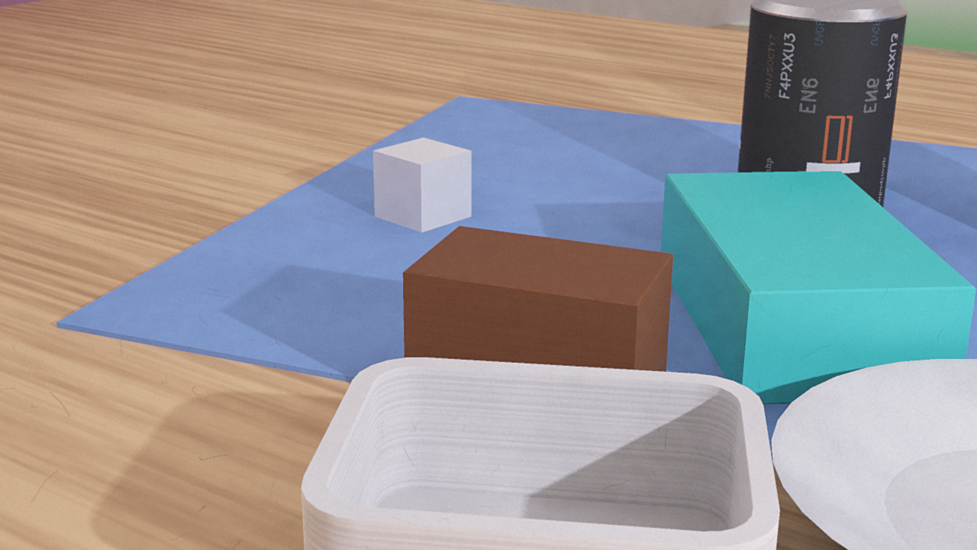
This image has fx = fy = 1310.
how far between the tray @ (540, 461) and the block @ (422, 184)
Round it. -> 26 cm.
How far away does the box @ (806, 279) sit from the point where this was shot? Round it. -> 47 cm.
distance from camera to the block @ (422, 184)? Round it. -> 63 cm.
In terms of distance to the camera, which is greater: the point at (906, 398) or the can @ (822, 88)? -> The can @ (822, 88).
How far away from the viewer does the tray @ (540, 461) sit? Round it. -> 40 cm.
